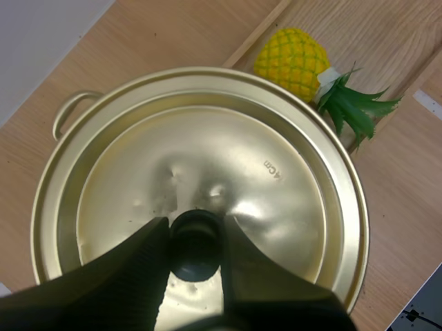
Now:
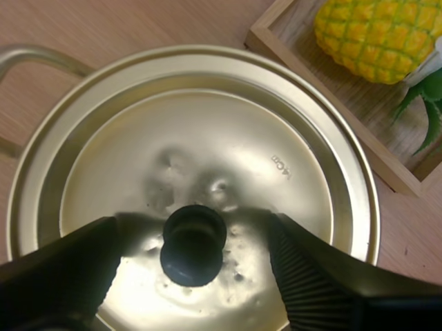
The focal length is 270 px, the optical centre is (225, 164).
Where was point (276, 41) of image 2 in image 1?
hidden
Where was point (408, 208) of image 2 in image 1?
hidden
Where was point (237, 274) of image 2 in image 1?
hidden
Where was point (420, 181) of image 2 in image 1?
hidden
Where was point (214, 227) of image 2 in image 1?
on the gripper
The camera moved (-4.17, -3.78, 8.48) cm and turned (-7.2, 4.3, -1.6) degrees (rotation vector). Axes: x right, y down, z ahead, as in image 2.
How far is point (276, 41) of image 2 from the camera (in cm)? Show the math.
In image 1: hidden, so can't triangulate
Estimated depth: about 16.9 cm
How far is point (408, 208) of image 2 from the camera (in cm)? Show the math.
In image 1: hidden, so can't triangulate
Estimated depth: about 20.6 cm
